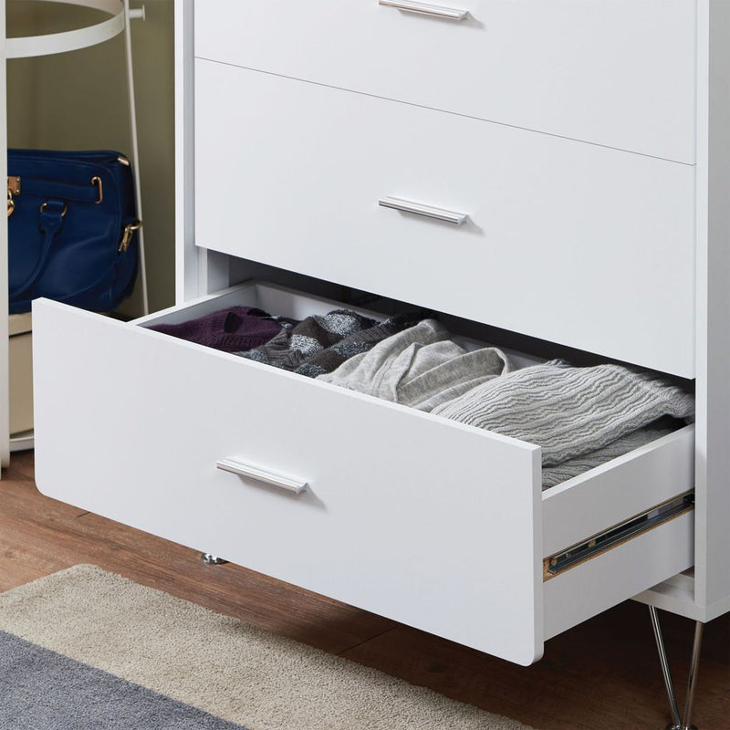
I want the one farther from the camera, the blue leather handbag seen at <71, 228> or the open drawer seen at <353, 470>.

blue leather handbag

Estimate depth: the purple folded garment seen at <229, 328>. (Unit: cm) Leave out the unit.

284.8

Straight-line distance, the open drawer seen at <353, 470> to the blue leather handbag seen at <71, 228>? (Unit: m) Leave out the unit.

1.172

